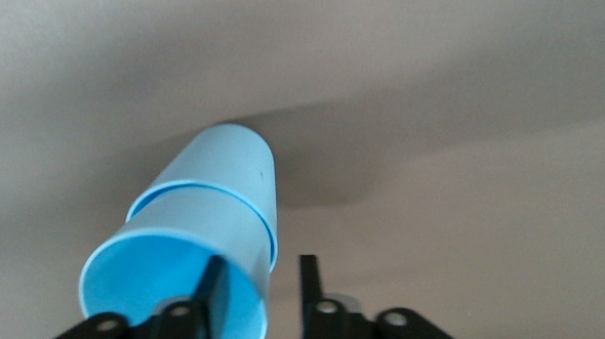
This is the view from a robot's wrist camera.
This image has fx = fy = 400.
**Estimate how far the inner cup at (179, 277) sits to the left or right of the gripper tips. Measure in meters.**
0.043 to the left

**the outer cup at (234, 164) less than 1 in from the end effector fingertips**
no

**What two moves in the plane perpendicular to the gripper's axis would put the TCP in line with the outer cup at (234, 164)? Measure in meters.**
0.017 to the left and 0.038 up

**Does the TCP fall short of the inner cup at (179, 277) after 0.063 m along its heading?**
no

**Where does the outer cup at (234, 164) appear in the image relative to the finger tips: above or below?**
above

